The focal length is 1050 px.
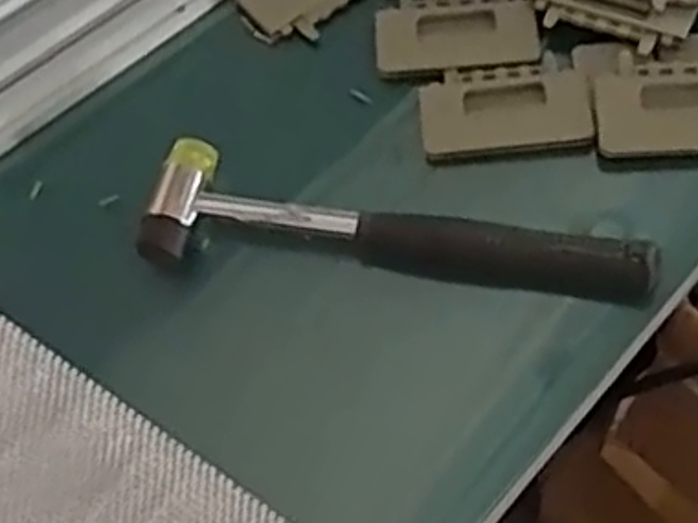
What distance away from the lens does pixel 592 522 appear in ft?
3.350

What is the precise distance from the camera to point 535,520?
1.042 metres

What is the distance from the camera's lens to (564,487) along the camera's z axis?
1.031 metres

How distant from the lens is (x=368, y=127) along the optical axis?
0.545 m

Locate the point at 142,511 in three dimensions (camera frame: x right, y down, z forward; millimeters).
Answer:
(-79, 97, 433)

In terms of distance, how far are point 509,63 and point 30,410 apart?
0.280m

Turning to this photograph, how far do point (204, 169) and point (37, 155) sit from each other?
9.6cm

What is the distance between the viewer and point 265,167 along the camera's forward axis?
1.806 feet

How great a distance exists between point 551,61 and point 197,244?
20.2cm

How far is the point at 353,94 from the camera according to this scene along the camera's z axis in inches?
21.46

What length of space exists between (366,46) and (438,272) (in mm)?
143

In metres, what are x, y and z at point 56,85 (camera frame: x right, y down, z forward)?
(-0.150, -0.092, 0.561)

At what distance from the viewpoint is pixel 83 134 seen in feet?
1.834

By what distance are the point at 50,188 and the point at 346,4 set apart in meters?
0.182

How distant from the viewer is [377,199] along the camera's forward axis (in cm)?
54.4

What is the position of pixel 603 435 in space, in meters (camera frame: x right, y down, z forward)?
(0.248, 0.169, 1.015)

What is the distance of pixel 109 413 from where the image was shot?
443 mm
